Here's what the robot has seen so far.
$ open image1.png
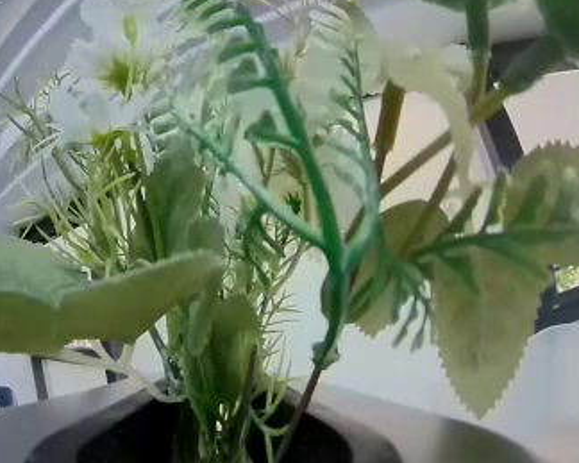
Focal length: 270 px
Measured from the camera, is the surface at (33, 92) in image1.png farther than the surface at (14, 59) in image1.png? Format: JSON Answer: {"value": true}
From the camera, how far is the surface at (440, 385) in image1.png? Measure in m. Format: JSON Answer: {"value_m": 0.743}
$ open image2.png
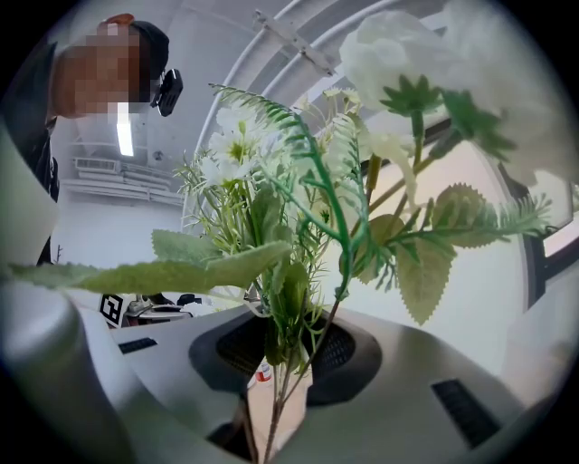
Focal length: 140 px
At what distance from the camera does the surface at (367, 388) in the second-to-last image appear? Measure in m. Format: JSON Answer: {"value_m": 0.814}
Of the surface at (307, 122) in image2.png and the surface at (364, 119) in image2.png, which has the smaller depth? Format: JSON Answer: {"value": "surface at (364, 119) in image2.png"}
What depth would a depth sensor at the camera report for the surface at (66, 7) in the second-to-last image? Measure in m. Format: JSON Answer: {"value_m": 0.442}
